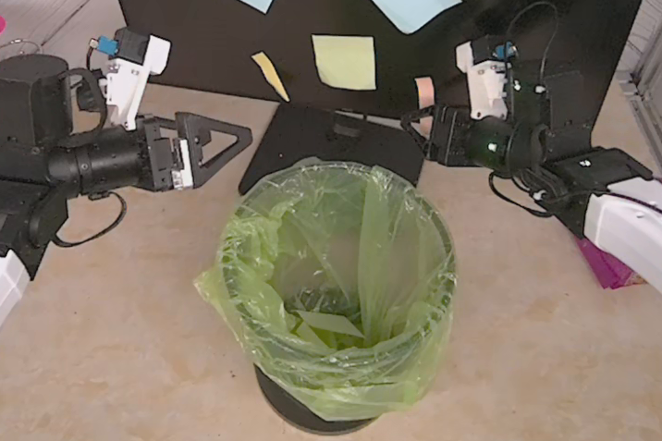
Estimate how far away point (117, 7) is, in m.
0.919
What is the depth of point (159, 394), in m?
0.880
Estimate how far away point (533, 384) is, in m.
0.886
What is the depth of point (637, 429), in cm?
84.5
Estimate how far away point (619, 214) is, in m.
0.580
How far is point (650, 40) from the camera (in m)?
1.201
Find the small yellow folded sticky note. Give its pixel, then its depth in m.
(264, 65), 0.920 m
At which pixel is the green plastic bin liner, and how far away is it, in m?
(337, 279), 0.875 m
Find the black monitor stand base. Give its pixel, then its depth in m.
(300, 133), 1.141 m
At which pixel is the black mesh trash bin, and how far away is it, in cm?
(317, 426), 85.0 cm
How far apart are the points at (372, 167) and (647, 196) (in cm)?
28.1
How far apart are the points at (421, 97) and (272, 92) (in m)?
0.197
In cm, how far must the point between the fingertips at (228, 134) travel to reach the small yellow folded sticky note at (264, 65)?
25.0
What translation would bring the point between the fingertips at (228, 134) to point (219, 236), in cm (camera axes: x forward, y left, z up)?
3.2, 1.2, -10.5
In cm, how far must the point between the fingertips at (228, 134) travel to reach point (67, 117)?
16.9
